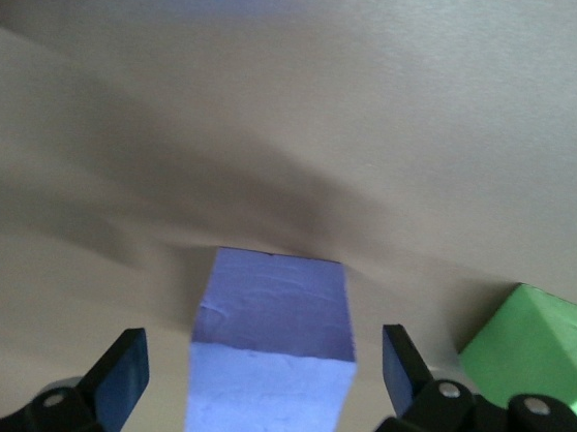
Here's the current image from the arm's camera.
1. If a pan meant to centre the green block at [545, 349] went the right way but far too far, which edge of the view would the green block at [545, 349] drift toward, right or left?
Left.
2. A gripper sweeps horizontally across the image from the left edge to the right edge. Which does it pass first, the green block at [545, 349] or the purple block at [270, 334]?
The purple block.
